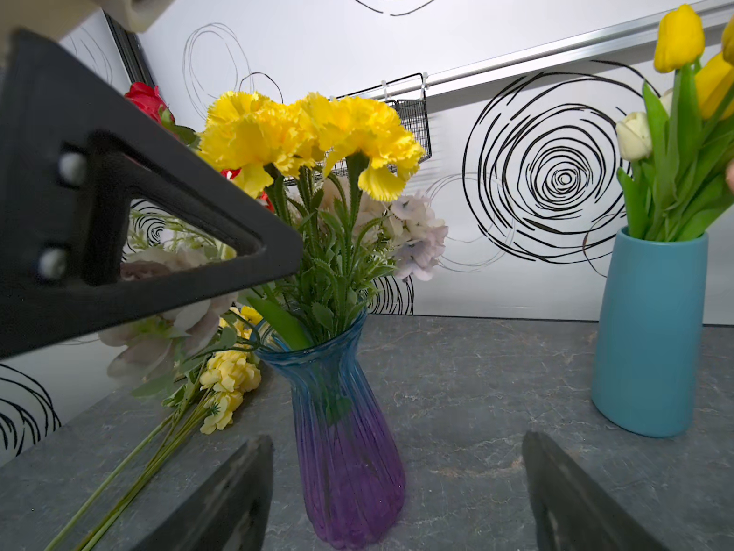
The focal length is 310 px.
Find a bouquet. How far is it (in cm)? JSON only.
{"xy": [714, 146], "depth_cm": 23.0}
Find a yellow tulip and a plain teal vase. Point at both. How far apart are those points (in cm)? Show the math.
Yellow tulip: at (680, 33), depth ~ 25.5 cm
Plain teal vase: at (652, 306), depth ~ 31.0 cm
Gap in the image plane ~ 21.4 cm
Depth gap = 31.0 - 25.5 = 5.5 cm
Straight-line distance = sqrt(gap in the image plane**2 + depth gap**2) = sqrt(21.4**2 + 5.5**2) = 22.1 cm
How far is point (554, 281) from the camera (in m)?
0.604
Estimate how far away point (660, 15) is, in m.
0.409
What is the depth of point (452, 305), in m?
0.701
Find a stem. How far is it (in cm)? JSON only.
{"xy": [67, 528], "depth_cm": 37.8}
